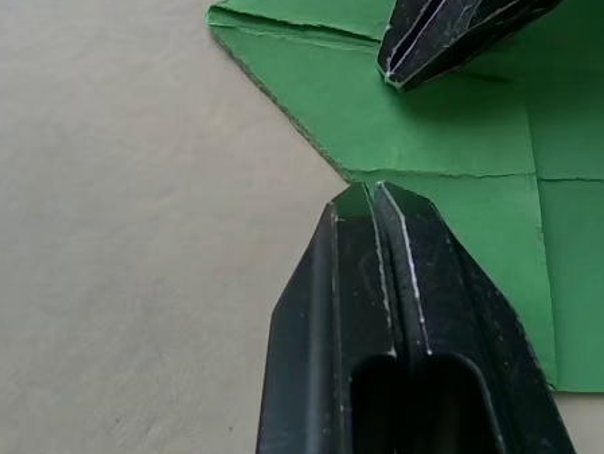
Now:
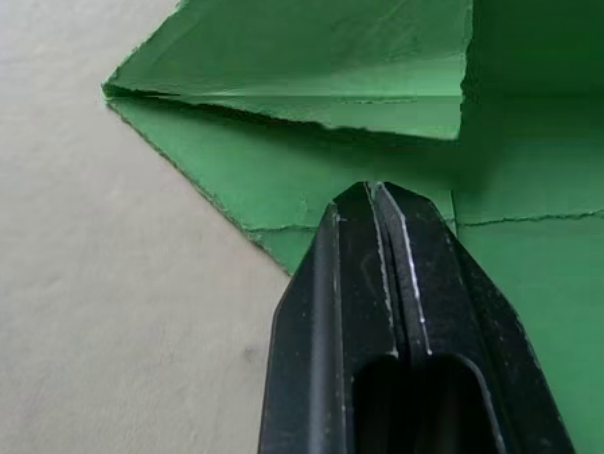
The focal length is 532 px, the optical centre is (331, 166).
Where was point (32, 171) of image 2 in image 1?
[140, 89]
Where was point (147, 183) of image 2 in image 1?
[248, 112]
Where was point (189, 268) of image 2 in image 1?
[288, 195]
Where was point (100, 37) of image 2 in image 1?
out of view
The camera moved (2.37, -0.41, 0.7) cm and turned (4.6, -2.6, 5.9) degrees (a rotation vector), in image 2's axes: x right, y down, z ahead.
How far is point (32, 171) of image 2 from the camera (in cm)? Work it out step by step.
Same point in image 1: (140, 89)
Lens distortion: small
Without the rotation = (140, 89) rotated by (-4.6, 2.6, -5.9) degrees = (163, 151)
Disparity in x = 163 - 32 = 131 px
Pixels from centre = 163 - 331 = -168 px
Depth = (focal length × move right - pixels from centre × move ahead) / disparity = (532 × 2.37 - (-168) × 0.7) / 131 = (1260.84 - (-117.6)) / 131 = 1378.44 / 131 = 10.5 cm
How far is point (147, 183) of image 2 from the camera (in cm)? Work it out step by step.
Same point in image 1: (248, 112)
Lens distortion: small
Without the rotation = (248, 112) rotated by (-4.6, 2.6, -5.9) degrees = (270, 163)
Disparity in x = 270 - 147 = 123 px
Pixels from centre = 270 - 331 = -61 px
Depth = (focal length × move right - pixels from centre × move ahead) / disparity = (532 × 2.37 - (-61) × 0.7) / 123 = (1260.84 - (-42.7)) / 123 = 1303.54 / 123 = 10.6 cm
